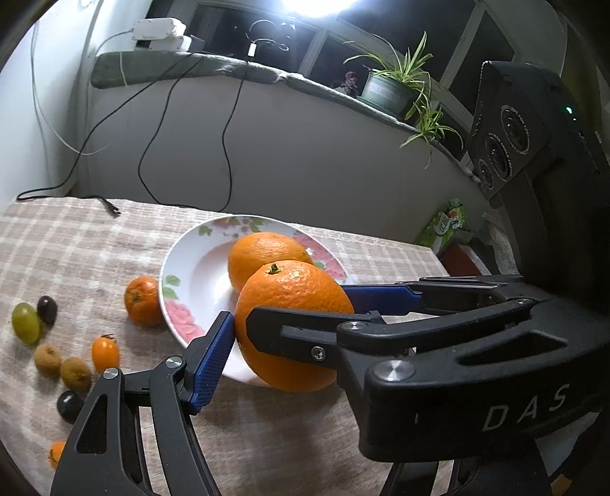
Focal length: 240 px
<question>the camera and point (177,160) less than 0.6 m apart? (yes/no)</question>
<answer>Yes</answer>
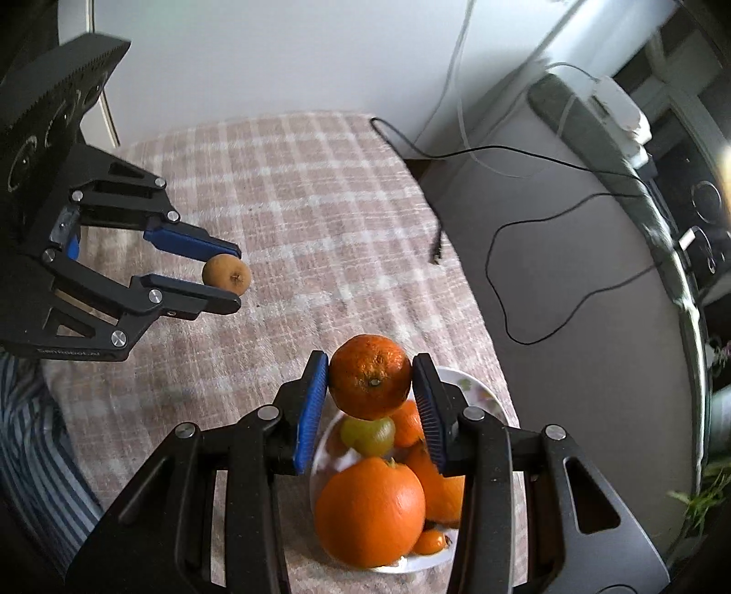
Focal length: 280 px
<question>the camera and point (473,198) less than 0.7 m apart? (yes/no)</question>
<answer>Yes</answer>
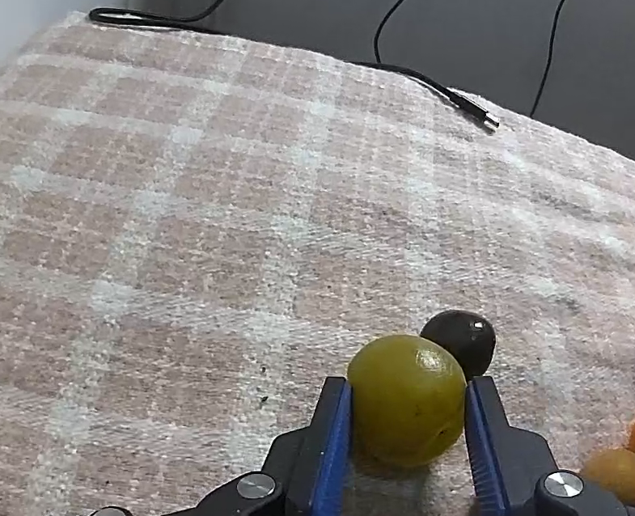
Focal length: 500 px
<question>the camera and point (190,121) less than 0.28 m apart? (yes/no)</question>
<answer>Yes</answer>
